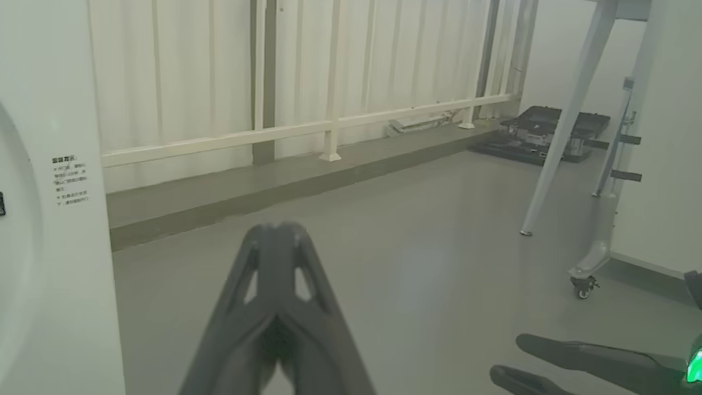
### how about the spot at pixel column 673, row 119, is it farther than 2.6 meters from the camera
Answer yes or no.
no

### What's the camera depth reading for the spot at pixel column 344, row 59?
approximately 1.7 meters

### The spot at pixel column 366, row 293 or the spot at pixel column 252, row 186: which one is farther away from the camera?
the spot at pixel column 252, row 186

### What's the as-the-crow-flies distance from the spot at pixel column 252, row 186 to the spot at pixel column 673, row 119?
approximately 1.2 meters

